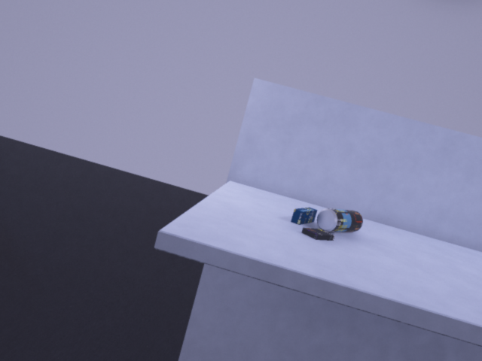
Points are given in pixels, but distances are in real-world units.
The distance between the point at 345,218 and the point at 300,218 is 4.2 inches.
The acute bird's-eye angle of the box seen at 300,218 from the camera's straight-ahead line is 27°.
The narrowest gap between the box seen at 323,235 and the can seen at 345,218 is 1.8 inches.
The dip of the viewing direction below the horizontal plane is 7°.
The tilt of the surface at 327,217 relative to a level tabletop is 90°.
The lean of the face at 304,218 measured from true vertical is 1°.
